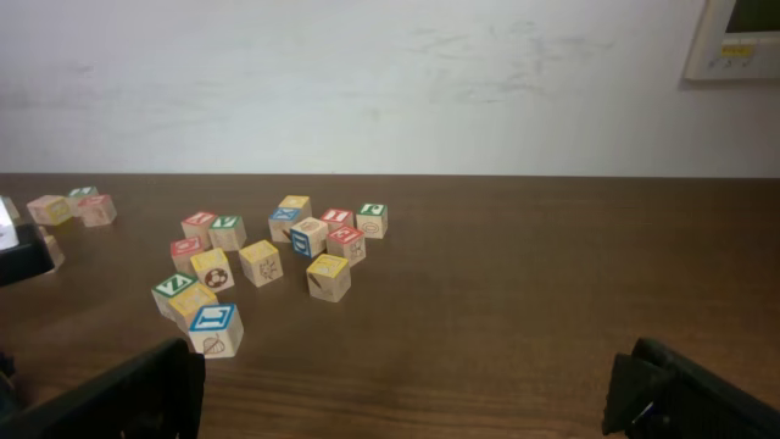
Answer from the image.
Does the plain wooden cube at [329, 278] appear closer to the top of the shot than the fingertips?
yes
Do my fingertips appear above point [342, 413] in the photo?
yes
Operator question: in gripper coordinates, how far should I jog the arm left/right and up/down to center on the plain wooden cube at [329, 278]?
left: 0.053 metres, down: 0.126 metres
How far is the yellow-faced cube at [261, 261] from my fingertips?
0.315 metres
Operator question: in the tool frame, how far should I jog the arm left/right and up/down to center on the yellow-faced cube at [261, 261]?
left: 0.124 metres, down: 0.127 metres
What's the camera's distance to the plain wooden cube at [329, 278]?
0.358 metres
